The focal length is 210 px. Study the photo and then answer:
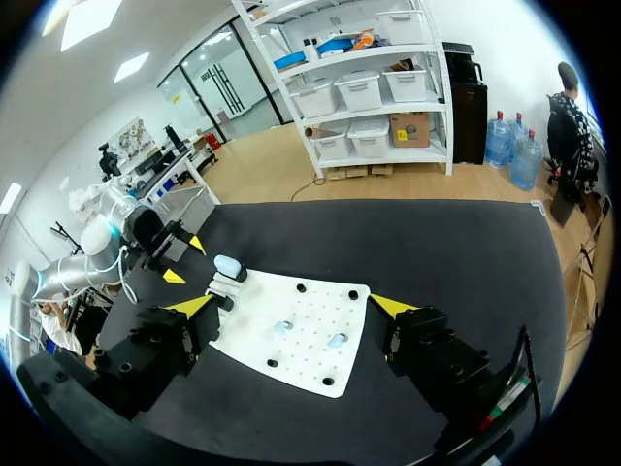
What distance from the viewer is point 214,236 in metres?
0.502

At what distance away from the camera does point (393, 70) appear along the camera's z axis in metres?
0.952

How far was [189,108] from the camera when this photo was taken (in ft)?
11.996

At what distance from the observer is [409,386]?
155 mm

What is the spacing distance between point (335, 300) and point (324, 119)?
1403 millimetres

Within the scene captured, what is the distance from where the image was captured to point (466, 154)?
1198 millimetres

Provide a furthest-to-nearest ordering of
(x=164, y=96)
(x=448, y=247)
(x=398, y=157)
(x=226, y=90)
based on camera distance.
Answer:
1. (x=164, y=96)
2. (x=226, y=90)
3. (x=398, y=157)
4. (x=448, y=247)

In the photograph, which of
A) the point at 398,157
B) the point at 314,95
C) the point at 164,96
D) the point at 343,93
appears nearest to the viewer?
the point at 343,93

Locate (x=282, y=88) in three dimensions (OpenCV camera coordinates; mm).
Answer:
(-115, -1013, 1262)

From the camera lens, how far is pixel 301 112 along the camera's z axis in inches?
56.76

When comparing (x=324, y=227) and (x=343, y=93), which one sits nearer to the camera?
(x=324, y=227)

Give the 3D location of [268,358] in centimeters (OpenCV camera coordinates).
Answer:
(-4.2, 18.4, 24.1)

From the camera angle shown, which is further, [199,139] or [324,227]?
[199,139]

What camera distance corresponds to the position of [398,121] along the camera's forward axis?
4.162 feet

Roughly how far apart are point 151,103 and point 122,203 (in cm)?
508.7

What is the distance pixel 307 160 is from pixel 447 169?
1446mm

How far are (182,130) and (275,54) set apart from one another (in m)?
3.999

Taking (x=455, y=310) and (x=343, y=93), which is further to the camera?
(x=343, y=93)

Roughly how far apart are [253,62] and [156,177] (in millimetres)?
2628

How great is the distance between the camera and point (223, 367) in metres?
0.254

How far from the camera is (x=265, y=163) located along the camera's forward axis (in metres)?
2.556

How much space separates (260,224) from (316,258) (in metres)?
0.177

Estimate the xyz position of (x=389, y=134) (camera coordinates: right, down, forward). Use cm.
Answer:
(76.1, -77.1, 147.5)
